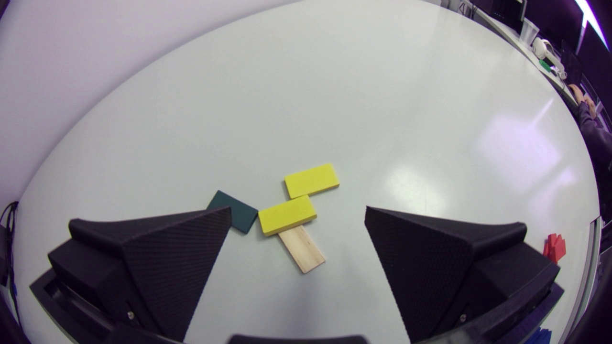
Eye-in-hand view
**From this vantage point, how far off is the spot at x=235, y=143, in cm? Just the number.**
21

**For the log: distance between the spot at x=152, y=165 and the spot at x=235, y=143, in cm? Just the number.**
10

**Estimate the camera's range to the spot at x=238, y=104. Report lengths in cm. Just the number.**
24

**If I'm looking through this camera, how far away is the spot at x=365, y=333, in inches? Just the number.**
4

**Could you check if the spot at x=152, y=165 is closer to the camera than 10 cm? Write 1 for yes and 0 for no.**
0

